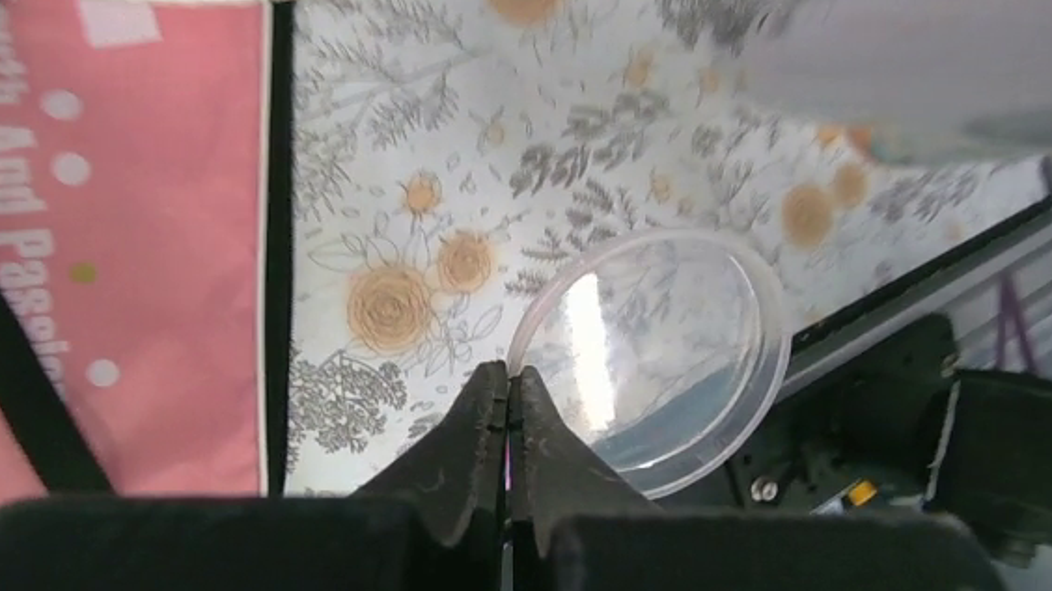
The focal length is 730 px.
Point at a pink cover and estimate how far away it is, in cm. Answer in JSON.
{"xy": [92, 131], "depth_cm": 27.0}
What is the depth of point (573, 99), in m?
0.369
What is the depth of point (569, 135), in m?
0.370
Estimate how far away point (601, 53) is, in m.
0.375
